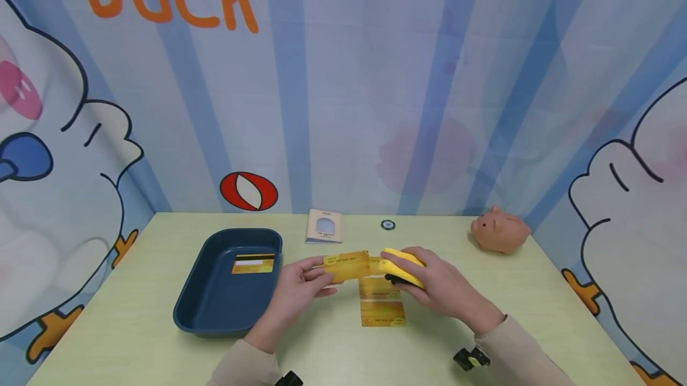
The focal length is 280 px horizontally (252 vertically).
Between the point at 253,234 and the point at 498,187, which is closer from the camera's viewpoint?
the point at 253,234

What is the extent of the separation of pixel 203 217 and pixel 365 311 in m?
0.47

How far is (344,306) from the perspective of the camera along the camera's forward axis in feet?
1.81

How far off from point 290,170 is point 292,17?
1.099 ft

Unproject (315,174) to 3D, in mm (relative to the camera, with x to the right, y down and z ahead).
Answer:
(-71, -51, 669)

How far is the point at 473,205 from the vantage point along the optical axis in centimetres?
76.5

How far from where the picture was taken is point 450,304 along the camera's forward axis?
417mm

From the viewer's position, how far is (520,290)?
0.59m

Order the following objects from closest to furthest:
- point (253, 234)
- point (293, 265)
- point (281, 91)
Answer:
point (293, 265)
point (281, 91)
point (253, 234)

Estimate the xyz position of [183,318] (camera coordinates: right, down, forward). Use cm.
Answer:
(-28.0, 24.1, 48.4)

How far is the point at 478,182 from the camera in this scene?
720 mm

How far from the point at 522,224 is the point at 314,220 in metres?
0.49

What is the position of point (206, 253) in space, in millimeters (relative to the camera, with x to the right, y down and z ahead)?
(-285, 139, 576)

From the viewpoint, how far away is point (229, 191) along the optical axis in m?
0.70

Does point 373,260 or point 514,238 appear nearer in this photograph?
point 373,260

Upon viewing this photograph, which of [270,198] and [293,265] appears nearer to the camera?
[293,265]

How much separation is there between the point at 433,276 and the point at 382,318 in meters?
0.18

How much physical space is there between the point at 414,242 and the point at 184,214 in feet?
1.93

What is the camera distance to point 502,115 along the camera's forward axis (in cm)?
60.5

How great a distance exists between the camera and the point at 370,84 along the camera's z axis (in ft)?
1.74

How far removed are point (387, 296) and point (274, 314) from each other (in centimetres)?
26.4

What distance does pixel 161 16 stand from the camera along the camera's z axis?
438 millimetres

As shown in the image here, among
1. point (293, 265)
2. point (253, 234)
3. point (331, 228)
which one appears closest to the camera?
point (293, 265)
